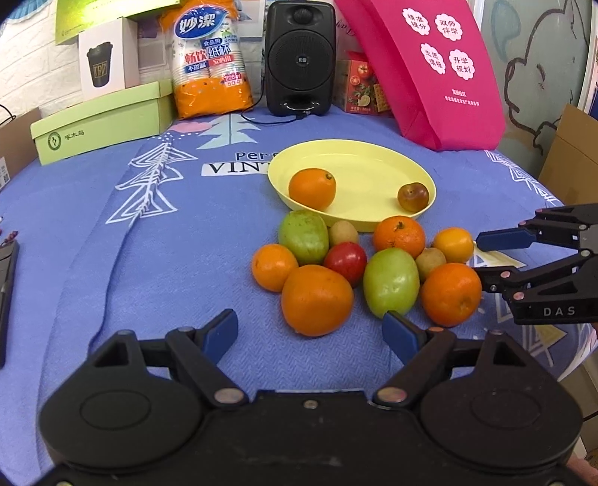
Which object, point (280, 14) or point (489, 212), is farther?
point (280, 14)

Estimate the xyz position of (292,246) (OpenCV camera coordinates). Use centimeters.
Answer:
(-1.1, 0.0, 19.7)

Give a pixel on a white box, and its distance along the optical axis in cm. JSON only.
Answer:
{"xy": [107, 56], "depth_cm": 30.4}

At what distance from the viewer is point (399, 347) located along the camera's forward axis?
11.4 cm

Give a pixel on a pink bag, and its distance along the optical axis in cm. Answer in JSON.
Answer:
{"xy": [430, 71], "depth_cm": 40.2}

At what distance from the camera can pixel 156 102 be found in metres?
0.358

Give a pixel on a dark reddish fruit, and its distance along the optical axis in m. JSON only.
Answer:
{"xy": [412, 195], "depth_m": 0.257}

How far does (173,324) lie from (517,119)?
1.151 meters

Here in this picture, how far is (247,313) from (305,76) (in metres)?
0.435

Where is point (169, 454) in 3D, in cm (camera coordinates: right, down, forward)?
(-2.8, 4.1, 3.8)

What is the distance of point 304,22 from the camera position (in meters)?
0.374

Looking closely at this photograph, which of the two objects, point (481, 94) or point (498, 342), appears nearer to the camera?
point (498, 342)

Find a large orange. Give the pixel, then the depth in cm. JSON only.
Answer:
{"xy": [316, 299], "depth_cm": 15.1}

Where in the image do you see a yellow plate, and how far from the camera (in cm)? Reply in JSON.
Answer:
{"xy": [378, 165], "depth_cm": 35.3}

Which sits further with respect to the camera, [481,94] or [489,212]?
[481,94]

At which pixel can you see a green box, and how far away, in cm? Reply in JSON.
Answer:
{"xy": [101, 122], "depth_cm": 34.0}

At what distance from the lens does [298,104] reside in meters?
0.473

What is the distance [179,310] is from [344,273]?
0.112 m

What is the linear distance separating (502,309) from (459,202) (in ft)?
0.551

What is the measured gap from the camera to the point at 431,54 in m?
0.411

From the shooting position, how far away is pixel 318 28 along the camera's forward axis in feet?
1.245

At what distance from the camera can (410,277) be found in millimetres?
161

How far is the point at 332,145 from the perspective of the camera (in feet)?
1.182
